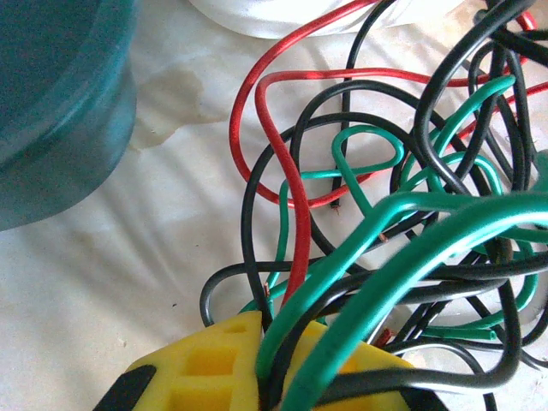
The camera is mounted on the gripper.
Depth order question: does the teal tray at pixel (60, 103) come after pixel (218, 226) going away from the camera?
Nope.
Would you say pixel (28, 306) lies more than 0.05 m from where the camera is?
Yep.
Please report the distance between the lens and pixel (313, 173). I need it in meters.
0.128 m from the camera.
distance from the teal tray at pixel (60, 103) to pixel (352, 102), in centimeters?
Best guess: 11.6 cm.
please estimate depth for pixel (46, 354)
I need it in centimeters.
Roughly 10.4 cm from the viewpoint.
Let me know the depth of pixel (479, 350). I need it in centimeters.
About 12.8 cm from the camera.
